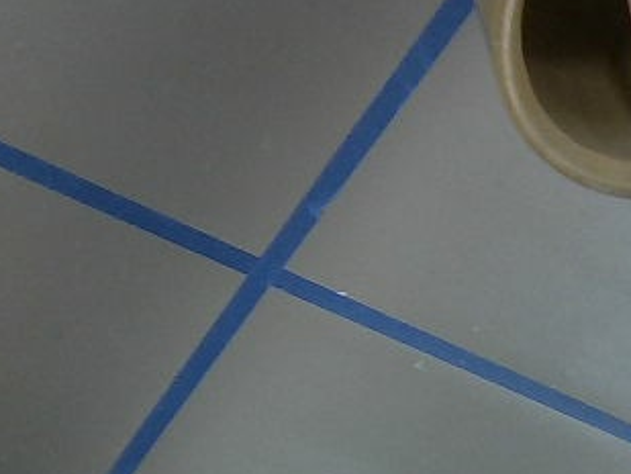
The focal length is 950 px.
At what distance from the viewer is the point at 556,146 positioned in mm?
199

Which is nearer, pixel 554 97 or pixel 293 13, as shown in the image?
pixel 554 97

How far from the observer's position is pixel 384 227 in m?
0.366

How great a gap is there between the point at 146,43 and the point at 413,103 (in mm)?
91

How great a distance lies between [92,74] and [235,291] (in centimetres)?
10.1

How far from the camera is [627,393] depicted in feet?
1.364

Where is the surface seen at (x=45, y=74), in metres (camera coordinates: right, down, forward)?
(-0.088, -0.053, 0.333)

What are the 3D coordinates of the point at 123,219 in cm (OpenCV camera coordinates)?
(-7.0, -0.6, 36.6)

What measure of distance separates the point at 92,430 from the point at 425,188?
0.620 ft

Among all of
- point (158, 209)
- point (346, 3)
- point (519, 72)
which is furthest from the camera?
point (158, 209)

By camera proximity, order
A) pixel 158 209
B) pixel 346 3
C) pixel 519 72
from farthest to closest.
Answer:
1. pixel 158 209
2. pixel 346 3
3. pixel 519 72

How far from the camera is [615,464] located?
0.444m

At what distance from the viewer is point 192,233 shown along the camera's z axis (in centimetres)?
37.0

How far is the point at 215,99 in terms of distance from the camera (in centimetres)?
33.6

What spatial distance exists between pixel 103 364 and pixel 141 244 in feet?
0.217

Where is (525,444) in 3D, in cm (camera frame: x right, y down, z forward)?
(9.8, 9.8, 43.6)

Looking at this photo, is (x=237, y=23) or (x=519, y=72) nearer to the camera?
(x=519, y=72)

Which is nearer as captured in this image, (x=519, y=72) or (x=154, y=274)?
(x=519, y=72)

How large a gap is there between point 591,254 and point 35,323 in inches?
8.80

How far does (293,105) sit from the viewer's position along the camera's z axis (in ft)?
1.104

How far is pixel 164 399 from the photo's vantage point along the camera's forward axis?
16.58 inches

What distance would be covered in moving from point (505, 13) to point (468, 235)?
190 mm

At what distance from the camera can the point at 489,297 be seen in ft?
1.261
